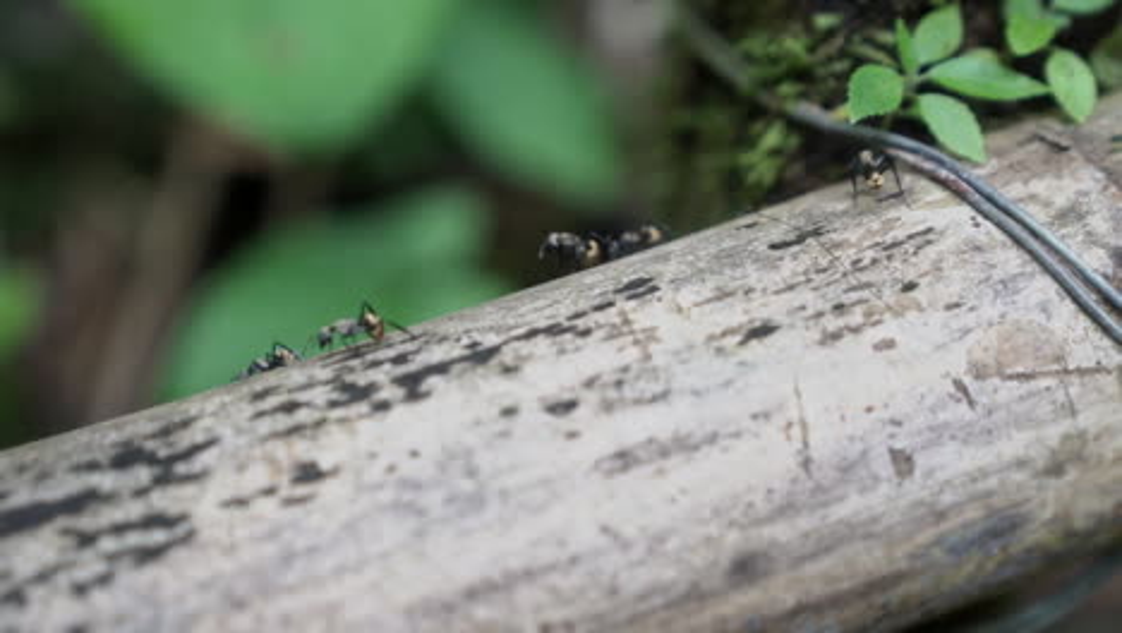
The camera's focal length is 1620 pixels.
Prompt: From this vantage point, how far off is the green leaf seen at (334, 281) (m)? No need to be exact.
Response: 0.27

